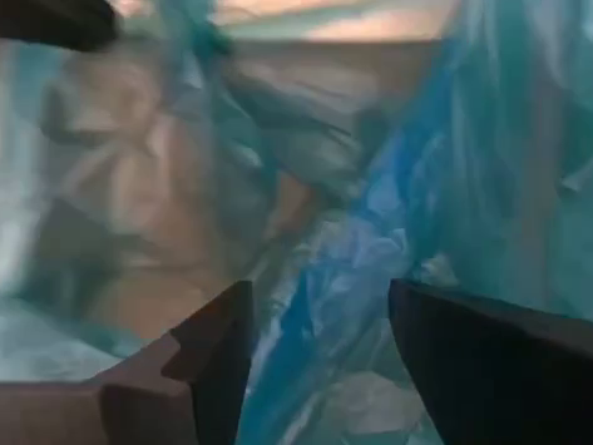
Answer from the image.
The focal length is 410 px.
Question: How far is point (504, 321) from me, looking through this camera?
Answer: It's about 0.063 m away.

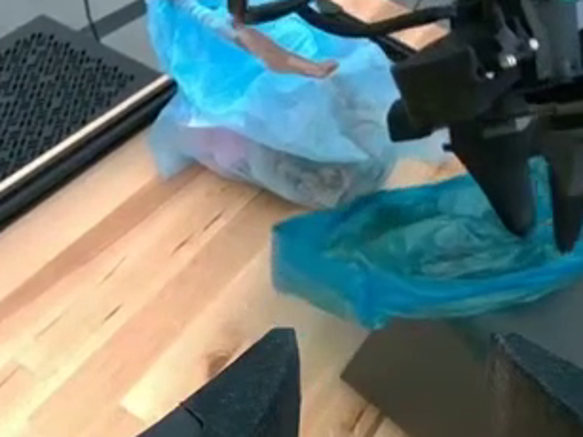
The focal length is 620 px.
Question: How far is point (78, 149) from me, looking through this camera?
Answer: It's about 0.617 m away.

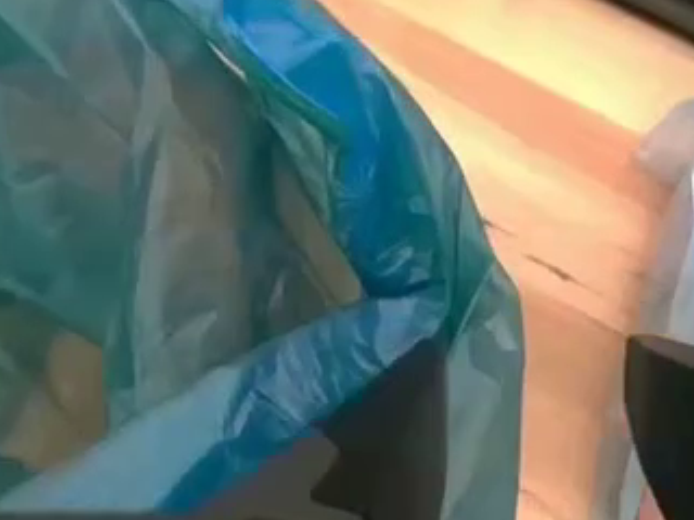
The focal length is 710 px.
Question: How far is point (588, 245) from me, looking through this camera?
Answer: It's about 0.325 m away.

